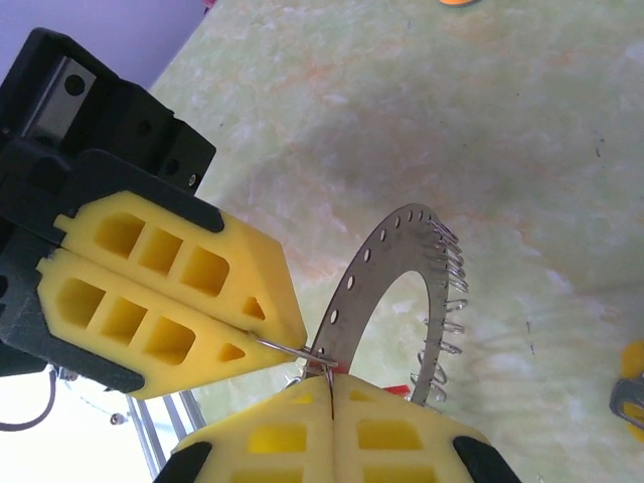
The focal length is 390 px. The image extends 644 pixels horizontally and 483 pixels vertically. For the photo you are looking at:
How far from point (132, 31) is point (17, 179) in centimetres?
58.6

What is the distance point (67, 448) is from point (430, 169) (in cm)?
44.3

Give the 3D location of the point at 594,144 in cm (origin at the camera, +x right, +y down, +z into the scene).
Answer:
(16.1, -5.9, 23.2)

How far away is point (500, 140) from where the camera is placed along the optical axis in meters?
0.263

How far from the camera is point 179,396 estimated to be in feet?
1.117

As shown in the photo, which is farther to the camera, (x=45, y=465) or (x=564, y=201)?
(x=45, y=465)

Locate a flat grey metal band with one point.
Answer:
(364, 264)

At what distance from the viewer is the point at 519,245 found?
0.776 feet

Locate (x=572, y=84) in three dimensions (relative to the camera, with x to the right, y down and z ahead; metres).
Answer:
(0.159, -0.102, 0.250)

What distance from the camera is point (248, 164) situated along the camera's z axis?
38.6cm

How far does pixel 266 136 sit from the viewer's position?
0.385 meters

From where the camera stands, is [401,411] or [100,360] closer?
[401,411]

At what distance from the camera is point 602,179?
0.736ft

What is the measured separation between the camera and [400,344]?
255 millimetres

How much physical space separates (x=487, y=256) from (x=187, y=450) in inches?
8.74

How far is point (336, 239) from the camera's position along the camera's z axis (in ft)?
1.001

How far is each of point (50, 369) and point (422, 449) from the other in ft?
1.742

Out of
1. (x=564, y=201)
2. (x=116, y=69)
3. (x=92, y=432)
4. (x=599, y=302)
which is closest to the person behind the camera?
(x=599, y=302)
